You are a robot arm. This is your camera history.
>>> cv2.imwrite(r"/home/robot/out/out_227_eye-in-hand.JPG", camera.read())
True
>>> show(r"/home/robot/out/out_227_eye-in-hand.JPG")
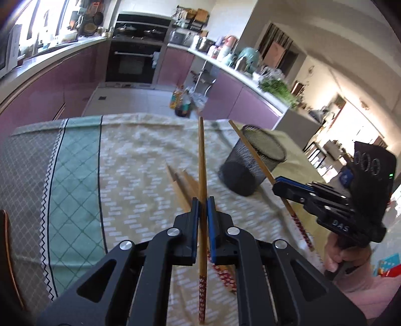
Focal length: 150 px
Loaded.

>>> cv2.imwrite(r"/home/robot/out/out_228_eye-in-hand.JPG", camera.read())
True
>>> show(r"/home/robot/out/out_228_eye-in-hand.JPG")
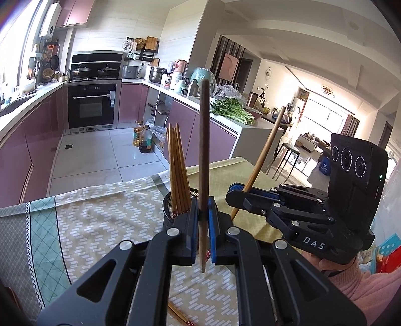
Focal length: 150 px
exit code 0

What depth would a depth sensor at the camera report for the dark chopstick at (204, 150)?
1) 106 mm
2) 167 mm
1) 106 mm

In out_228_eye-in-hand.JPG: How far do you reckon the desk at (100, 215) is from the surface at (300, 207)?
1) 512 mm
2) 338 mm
2) 338 mm

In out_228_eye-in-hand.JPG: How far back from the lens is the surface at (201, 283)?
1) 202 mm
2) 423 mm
1) 202 mm

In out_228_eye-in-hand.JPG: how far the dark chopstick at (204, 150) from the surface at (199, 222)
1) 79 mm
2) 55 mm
2) 55 mm

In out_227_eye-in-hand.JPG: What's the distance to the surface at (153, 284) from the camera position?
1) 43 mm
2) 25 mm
1) 43 mm

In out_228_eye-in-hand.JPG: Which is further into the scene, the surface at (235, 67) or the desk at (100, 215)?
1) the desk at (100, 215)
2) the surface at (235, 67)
2) the surface at (235, 67)

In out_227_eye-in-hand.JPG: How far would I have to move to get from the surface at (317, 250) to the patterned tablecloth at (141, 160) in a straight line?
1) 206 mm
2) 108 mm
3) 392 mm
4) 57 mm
3) 392 mm

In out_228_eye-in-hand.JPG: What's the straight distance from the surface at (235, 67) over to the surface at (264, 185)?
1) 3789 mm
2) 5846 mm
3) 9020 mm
1) 3789 mm

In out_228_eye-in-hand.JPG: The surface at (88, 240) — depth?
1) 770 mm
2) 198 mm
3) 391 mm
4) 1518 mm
2) 198 mm

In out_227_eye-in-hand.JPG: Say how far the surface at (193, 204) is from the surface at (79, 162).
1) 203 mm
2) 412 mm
1) 203 mm

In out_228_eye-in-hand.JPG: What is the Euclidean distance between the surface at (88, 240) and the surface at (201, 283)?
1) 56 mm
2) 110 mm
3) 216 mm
3) 216 mm

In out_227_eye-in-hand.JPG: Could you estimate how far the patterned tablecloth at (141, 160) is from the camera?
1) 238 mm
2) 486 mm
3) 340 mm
1) 238 mm

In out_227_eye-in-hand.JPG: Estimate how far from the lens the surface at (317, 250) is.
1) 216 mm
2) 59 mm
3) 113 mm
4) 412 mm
1) 216 mm

